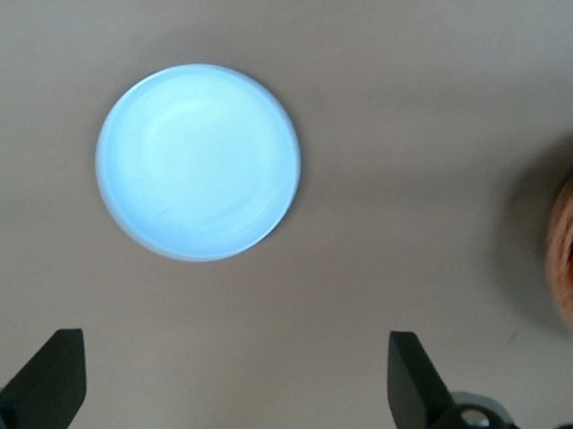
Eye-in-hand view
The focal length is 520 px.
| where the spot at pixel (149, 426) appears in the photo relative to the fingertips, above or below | Below. |
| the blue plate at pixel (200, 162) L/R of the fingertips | Left. |
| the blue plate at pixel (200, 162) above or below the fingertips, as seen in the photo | Above. |
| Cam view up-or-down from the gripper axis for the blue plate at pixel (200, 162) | Up. |
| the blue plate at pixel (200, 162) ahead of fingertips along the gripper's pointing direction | 37.6 cm. |
